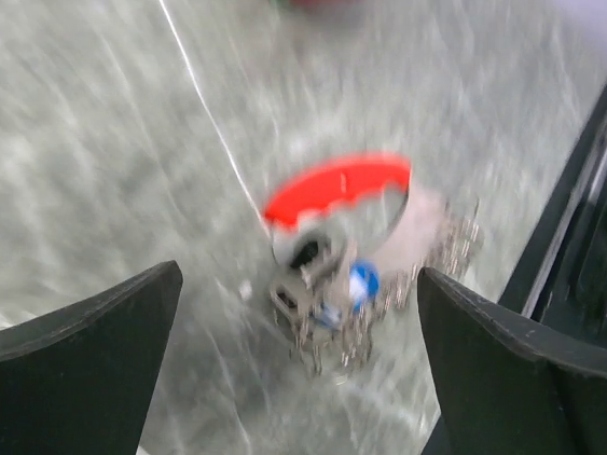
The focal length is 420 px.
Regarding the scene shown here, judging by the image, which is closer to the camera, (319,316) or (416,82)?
(319,316)

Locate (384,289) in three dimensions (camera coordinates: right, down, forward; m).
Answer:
(0.050, 0.038, 0.261)

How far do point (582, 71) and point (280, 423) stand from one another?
19.73 inches

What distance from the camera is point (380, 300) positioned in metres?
0.257

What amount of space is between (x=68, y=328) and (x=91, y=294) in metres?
0.119

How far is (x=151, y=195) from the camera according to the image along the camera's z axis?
22.4 centimetres

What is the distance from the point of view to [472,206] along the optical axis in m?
0.318

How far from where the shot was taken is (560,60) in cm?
45.5

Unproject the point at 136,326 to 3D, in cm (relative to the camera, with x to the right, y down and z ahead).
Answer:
(-4.5, 2.7, 11.5)

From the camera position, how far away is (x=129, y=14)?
0.256 metres

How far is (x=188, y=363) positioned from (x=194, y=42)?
0.639ft

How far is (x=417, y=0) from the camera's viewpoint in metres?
0.384

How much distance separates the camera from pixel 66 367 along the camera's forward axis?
0.276 feet

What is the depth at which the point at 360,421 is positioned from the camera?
227 mm

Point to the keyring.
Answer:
(336,188)

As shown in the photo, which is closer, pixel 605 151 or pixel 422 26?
pixel 422 26

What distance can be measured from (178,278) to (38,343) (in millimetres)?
73

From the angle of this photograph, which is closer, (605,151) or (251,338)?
(251,338)
